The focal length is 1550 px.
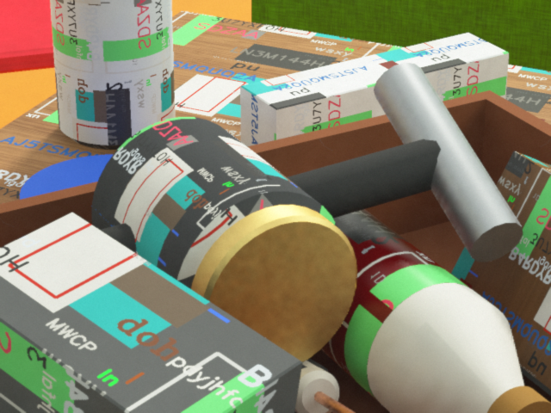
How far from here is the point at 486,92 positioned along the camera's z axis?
2.883 ft

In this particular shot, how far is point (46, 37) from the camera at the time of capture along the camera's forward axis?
82.99 inches

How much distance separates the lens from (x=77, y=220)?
0.610m

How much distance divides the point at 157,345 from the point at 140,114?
43.8cm

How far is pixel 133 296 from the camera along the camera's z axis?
575mm

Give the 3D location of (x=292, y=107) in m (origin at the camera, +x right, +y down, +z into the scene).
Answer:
(0.010, -0.060, 0.952)

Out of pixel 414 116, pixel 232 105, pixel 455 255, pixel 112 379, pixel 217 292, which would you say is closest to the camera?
pixel 112 379

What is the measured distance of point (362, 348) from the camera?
2.286 feet

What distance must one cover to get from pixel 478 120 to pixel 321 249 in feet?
0.769

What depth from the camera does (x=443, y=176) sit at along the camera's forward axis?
0.729 metres

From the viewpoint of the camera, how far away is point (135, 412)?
52.4 cm

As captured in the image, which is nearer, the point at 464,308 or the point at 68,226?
the point at 68,226

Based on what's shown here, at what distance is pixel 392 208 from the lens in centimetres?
86.9

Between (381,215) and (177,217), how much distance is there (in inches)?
8.55

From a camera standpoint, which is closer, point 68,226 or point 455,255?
point 68,226

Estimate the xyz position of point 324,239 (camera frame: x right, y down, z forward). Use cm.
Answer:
(2.1, 1.4, 66.8)

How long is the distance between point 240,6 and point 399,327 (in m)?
2.941

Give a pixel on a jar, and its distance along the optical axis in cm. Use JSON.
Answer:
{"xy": [231, 231], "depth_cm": 65.5}
